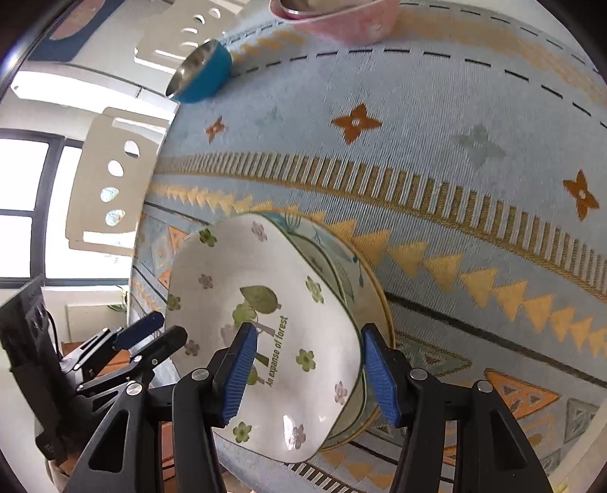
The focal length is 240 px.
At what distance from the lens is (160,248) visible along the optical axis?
0.318 meters

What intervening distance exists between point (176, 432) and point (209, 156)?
299mm

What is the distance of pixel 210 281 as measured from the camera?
0.186m

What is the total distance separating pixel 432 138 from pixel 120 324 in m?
1.986

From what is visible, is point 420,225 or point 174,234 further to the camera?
point 174,234

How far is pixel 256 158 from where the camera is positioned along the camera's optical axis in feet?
0.742

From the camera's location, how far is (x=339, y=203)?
0.175 m

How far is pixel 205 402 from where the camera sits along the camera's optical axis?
6.0 centimetres

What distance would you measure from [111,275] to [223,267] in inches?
70.02

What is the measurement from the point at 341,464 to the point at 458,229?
22.0 centimetres

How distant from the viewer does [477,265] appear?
0.120 meters

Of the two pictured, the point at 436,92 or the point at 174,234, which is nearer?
the point at 436,92

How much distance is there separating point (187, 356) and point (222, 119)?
0.945 ft

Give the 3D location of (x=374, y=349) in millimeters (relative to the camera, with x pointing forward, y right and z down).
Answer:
(92, 31, 44)

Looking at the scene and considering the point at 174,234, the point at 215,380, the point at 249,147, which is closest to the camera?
the point at 215,380

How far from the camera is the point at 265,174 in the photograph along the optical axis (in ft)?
0.710

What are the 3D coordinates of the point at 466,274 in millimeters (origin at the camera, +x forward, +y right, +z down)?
(124, 104, 15)

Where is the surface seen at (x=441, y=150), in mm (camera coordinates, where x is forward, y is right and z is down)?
(137, 98, -71)

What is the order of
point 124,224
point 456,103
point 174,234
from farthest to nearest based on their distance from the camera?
point 124,224
point 174,234
point 456,103

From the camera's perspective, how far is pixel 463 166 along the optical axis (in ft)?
0.423

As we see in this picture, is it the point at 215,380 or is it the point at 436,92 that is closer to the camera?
the point at 215,380

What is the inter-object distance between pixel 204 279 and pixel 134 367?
95 mm

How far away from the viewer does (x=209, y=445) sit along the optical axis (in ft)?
0.137
